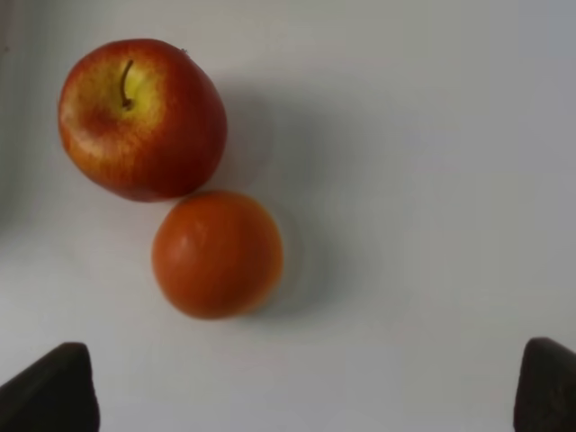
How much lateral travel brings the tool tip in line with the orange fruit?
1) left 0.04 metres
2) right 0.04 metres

1) left 0.04 metres

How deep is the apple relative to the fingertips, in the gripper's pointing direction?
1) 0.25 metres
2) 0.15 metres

2) 0.15 metres

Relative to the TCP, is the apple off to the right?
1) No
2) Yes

1) No

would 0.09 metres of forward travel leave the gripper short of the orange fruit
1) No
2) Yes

2) Yes

